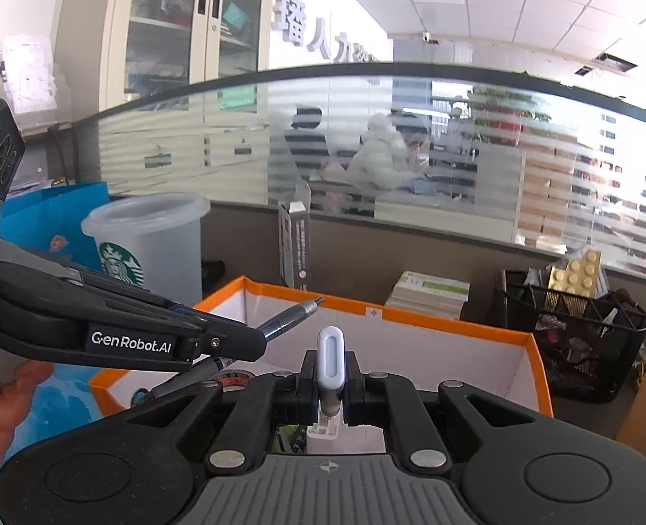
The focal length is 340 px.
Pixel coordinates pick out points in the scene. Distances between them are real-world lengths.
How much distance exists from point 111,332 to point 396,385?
94mm

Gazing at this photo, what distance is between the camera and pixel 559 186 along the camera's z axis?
0.345 meters

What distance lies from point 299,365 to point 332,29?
10.419ft

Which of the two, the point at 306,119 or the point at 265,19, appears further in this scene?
the point at 265,19

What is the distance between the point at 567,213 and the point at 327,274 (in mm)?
357

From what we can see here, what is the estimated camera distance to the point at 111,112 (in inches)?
25.70

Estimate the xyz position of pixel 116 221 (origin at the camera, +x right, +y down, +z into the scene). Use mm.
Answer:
(-220, -46, 317)

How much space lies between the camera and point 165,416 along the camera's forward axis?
0.233 feet

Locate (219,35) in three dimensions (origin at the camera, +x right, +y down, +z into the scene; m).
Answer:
(-0.397, -0.882, 1.072)

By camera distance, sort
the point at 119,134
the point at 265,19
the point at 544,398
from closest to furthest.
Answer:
the point at 544,398 < the point at 119,134 < the point at 265,19

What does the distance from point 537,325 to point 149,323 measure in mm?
354

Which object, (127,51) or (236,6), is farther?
(236,6)

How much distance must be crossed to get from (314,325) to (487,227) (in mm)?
257

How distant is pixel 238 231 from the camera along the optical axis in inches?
22.65

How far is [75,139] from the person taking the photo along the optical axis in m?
0.757

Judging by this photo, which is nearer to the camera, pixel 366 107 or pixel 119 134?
pixel 366 107

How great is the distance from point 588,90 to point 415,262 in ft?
1.112

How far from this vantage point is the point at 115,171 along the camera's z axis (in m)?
0.715

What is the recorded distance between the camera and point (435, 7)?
286.6 cm

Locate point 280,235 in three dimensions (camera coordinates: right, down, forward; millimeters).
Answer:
(-61, -39, 496)

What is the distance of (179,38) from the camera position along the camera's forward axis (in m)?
0.894

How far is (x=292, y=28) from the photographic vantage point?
6.698 ft

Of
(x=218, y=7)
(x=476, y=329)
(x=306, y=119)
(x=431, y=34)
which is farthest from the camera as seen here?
(x=431, y=34)
